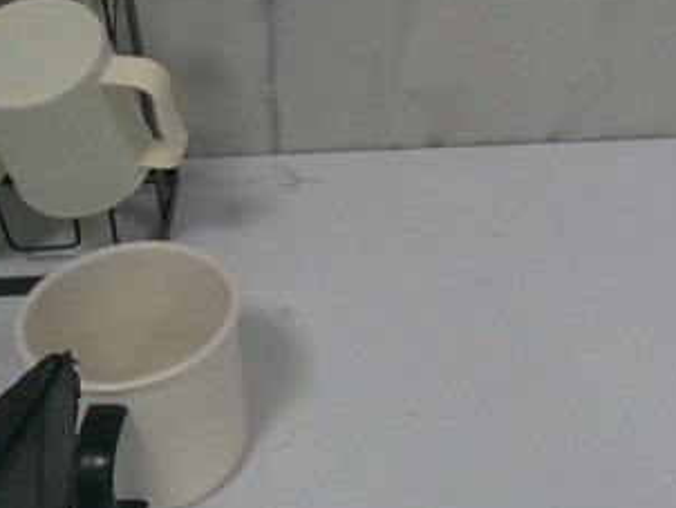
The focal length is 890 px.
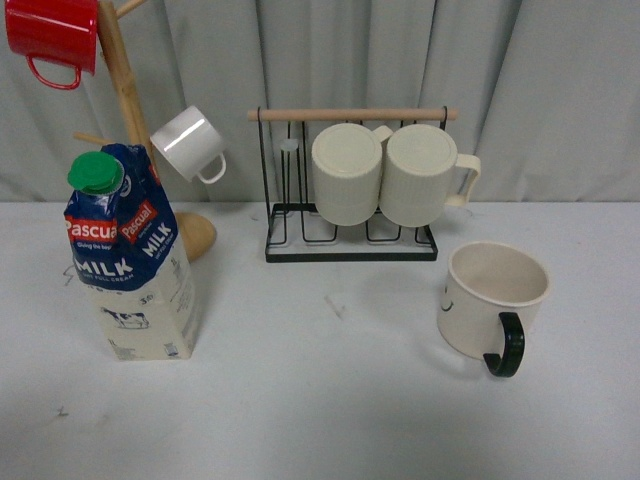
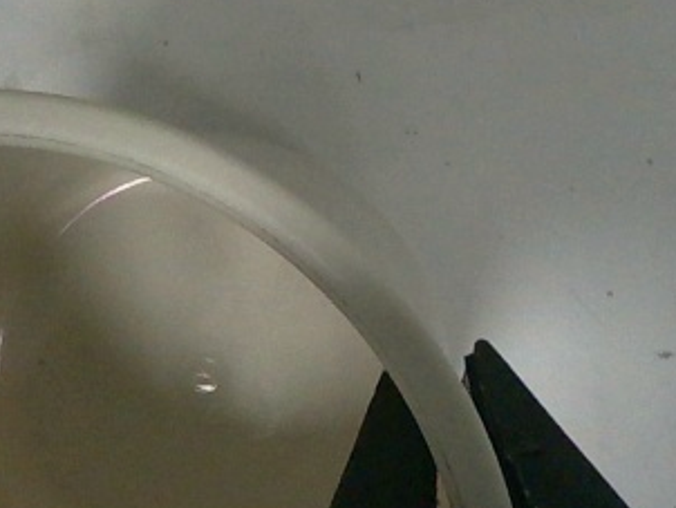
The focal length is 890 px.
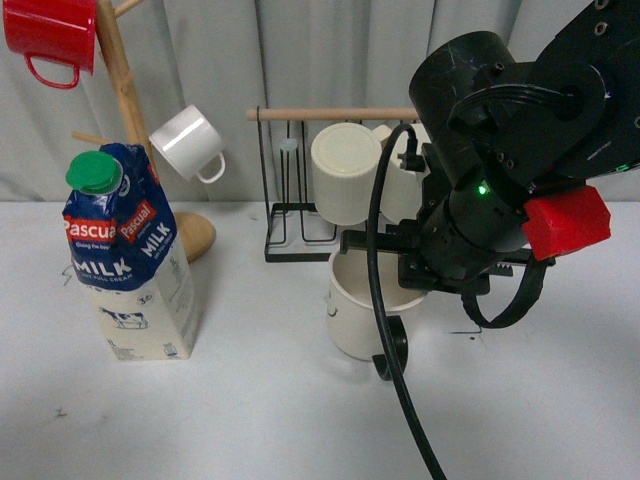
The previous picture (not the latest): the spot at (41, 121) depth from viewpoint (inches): 2.9
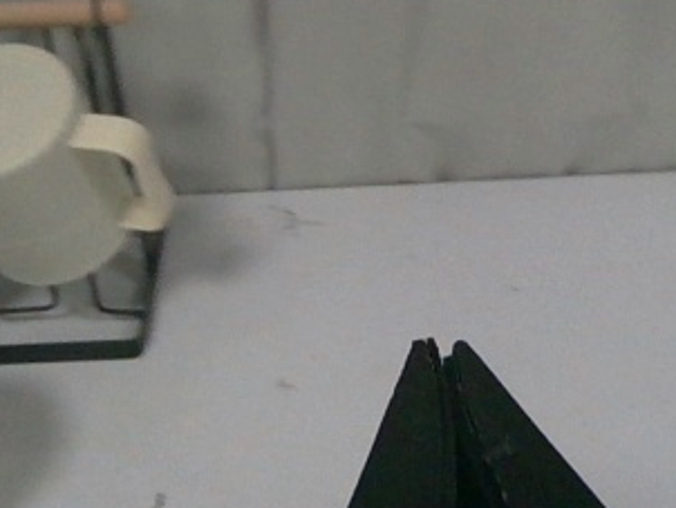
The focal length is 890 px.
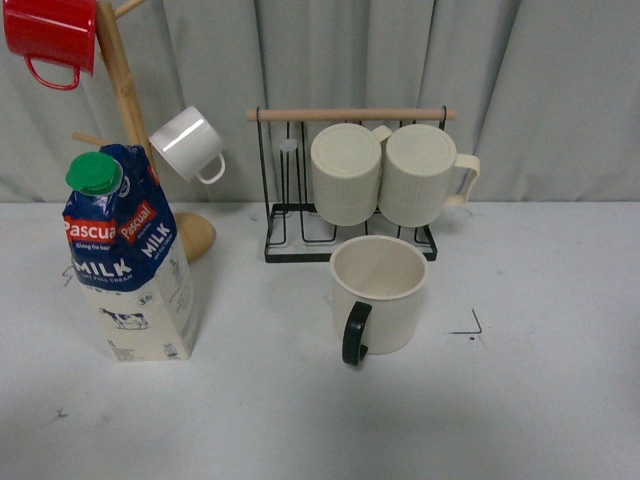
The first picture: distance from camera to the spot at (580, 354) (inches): 19.1
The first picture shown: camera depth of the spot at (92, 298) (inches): 16.8
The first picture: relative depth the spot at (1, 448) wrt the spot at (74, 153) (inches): -14.6
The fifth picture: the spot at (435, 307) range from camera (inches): 20.4
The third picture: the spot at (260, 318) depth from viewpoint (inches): 6.2
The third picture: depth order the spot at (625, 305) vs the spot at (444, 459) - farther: spot at (625, 305)
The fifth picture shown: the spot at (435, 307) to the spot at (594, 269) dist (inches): 4.1
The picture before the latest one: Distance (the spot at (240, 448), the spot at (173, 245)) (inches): 6.8
